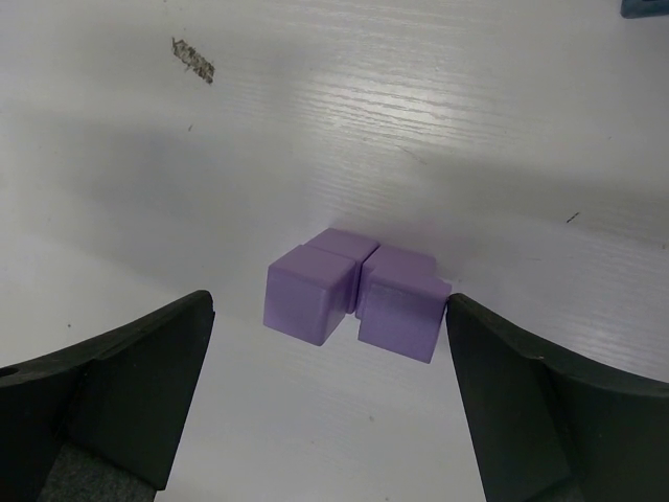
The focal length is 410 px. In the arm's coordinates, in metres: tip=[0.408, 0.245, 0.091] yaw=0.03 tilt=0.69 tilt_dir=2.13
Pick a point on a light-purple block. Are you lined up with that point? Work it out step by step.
Light-purple block: pixel (307, 293)
Spot straight below the gripper: (358, 273)
Error right in the image ≈ -0.014 m
Error up in the image ≈ -0.004 m
Image right, in the arm's axes = (cos(yaw), sin(yaw)) = (cos(0.03), sin(0.03)) = (1.000, 0.030)
Image up, in the arm's axes = (-sin(yaw), cos(yaw)) = (-0.030, 1.000)
Move = error right × image right + error up × image up = -0.014 × (1.000, 0.030) + (-0.004) × (-0.030, 1.000) = (-0.014, -0.004) m
New position = tip + move = (0.408, 0.245) + (-0.014, -0.004) = (0.394, 0.241) m
Distance to move = √((-0.014)² + (-0.004)²) = 0.015 m
Lined up (within 0.02 m)? 0.015 < 0.02, so yes
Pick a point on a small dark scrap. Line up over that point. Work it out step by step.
Small dark scrap: pixel (191, 58)
Spot straight below the gripper: (358, 273)
Error right in the image ≈ -0.110 m
Error up in the image ≈ 0.096 m
Image right, in the arm's axes = (cos(yaw), sin(yaw)) = (cos(0.03), sin(0.03)) = (1.000, 0.030)
Image up, in the arm's axes = (-sin(yaw), cos(yaw)) = (-0.030, 1.000)
Move = error right × image right + error up × image up = -0.110 × (1.000, 0.030) + 0.096 × (-0.030, 1.000) = (-0.113, 0.093) m
New position = tip + move = (0.408, 0.245) + (-0.113, 0.093) = (0.295, 0.338) m
Distance to move = √((-0.113)² + 0.093²) = 0.146 m
Lined up already (within 0.02 m)? 0.146 ≥ 0.02, so no
